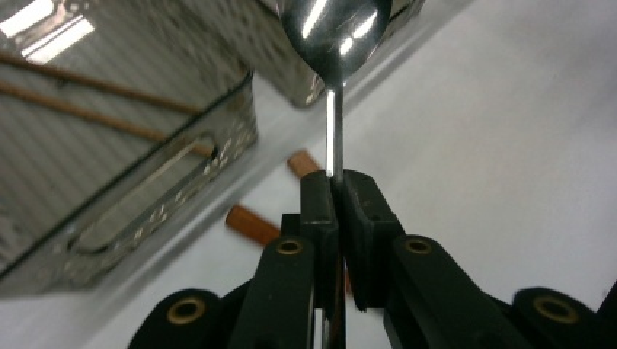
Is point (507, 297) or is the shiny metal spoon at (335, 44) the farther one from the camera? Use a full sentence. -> Between the shiny metal spoon at (335, 44) and point (507, 297), the one that lies farther from the camera is point (507, 297).
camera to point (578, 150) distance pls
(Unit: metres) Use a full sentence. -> The estimated depth of point (578, 150) from the camera is 0.243 m.
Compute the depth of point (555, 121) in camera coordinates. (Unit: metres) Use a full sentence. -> From the lens, point (555, 121) is about 0.249 m away.
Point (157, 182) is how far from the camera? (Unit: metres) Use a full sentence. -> The camera sees point (157, 182) at a depth of 0.156 m.
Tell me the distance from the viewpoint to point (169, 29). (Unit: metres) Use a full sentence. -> From where the picture was taken, point (169, 29) is about 0.231 m away.
